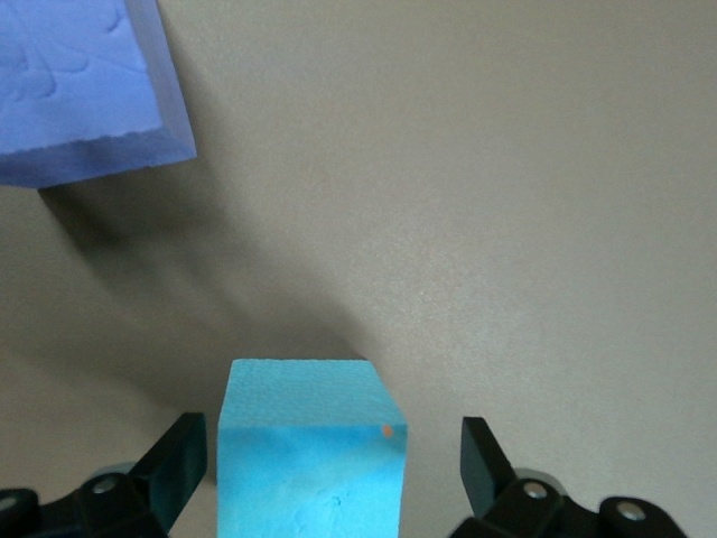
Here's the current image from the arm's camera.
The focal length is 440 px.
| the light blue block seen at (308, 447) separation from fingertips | 4.0 centimetres |
